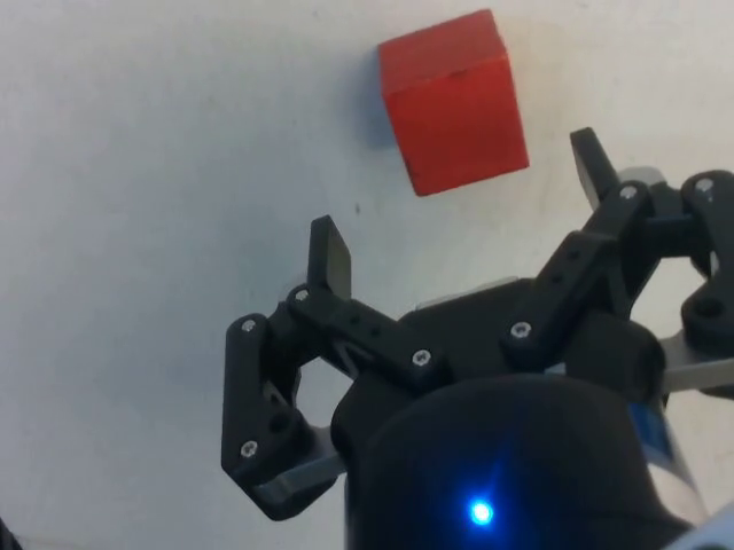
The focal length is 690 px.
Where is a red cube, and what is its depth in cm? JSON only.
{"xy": [447, 75], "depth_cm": 25.8}
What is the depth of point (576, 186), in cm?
34.7
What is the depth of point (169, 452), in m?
0.476
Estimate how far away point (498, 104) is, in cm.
26.5
